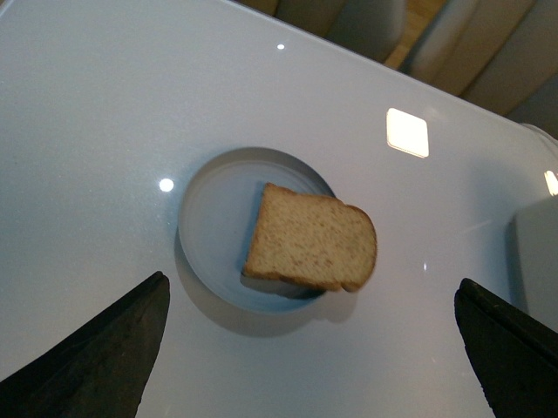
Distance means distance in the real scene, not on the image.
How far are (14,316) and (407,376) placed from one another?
0.400 metres

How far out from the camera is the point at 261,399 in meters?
0.335

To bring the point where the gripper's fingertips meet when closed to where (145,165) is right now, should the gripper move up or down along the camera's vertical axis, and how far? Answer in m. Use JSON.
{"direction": "up", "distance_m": 0.076}

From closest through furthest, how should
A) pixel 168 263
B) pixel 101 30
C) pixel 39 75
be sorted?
pixel 168 263, pixel 39 75, pixel 101 30

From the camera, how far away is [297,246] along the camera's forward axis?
15.06 inches

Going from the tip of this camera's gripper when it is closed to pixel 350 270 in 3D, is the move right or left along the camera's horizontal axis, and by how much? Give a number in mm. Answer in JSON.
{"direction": "right", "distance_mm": 69}

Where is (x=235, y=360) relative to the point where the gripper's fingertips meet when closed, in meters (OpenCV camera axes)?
(-0.051, 0.123, 0.239)

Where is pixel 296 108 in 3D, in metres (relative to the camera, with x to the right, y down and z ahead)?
(0.026, -0.156, 0.515)

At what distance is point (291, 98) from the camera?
520mm

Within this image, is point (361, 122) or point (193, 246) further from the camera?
point (361, 122)

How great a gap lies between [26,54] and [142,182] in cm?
21.4

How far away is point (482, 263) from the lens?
1.650 ft

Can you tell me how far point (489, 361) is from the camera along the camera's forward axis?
0.085 metres

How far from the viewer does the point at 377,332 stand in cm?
40.0

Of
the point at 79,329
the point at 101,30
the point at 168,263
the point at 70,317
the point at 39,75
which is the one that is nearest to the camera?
the point at 79,329

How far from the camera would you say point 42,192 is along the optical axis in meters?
0.351

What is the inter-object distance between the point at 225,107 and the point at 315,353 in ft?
1.078

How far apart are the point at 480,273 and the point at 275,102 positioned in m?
0.384

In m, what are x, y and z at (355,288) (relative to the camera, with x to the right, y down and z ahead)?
(0.082, 0.080, 0.374)

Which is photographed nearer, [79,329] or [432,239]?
[79,329]

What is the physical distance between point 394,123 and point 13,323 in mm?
563

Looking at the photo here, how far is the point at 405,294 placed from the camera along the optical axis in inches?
17.13

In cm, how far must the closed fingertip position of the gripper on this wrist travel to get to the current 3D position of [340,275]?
28.3

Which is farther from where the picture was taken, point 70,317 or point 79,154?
point 79,154

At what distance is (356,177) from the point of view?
0.494 meters

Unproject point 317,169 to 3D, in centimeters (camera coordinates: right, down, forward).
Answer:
(5.3, -6.1, 47.5)

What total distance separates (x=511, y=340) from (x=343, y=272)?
30.2cm
